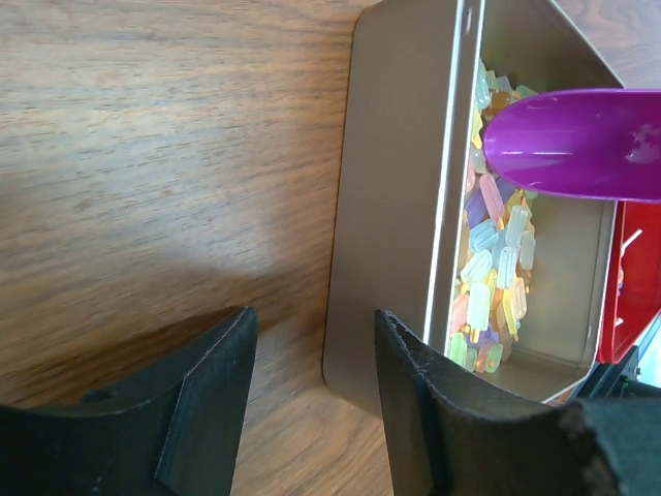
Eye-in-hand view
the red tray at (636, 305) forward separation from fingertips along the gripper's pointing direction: 5.7 in
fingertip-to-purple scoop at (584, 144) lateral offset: 5.1 in to the right
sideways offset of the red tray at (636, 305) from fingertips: 12.3 in to the right
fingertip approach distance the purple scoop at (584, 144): 3.4 in
